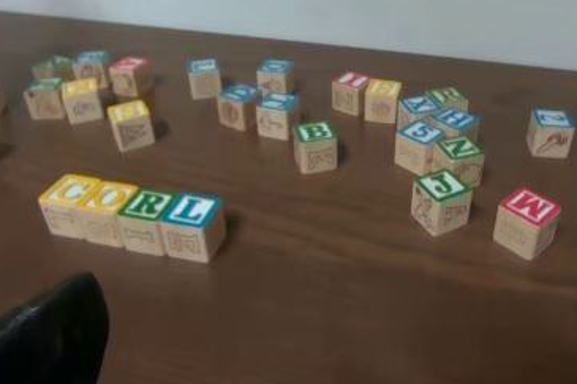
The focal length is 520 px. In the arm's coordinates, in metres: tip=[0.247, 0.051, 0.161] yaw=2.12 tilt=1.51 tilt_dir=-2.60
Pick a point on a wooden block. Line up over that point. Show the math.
Wooden block: pixel (527, 212)
Where the gripper would land: below the picture
Offset right in the picture ≈ 0.113 m
Offset up in the picture ≈ 0.197 m
Picture right, in the arm's axes = (cos(yaw), sin(yaw)) = (cos(2.12), sin(2.12)) = (-0.522, 0.853)
Picture up, in the arm's axes = (-sin(yaw), cos(yaw)) = (-0.853, -0.522)
Move = offset right × picture right + offset up × picture up = 0.113 × (-0.522, 0.853) + 0.197 × (-0.853, -0.522) = (-0.227, -0.006) m
Target = tip + move = (0.247, 0.051) + (-0.227, -0.006) = (0.020, 0.045) m
Length of the move = √((-0.227)² + (-0.006)²) = 0.227 m
Lined up before the move (within 0.02 m)? 0.227 ≥ 0.02, so no
